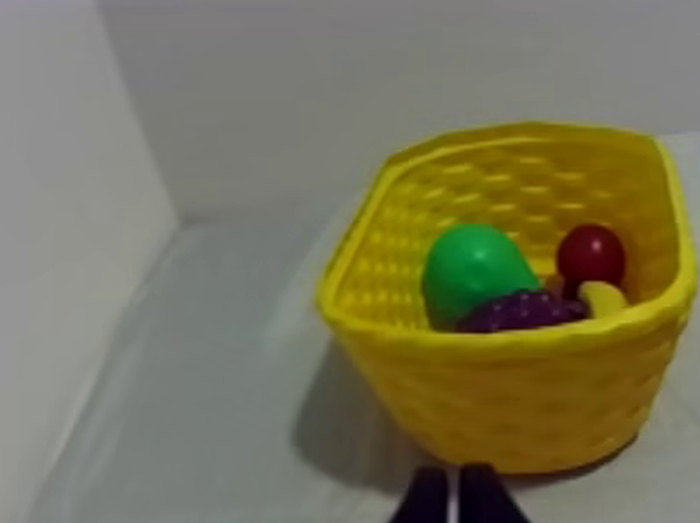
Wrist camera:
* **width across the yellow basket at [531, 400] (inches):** 7.2
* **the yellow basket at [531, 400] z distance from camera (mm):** 312
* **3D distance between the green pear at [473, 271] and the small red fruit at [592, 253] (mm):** 100
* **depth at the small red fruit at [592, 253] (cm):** 44.7
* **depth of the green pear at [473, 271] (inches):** 15.5
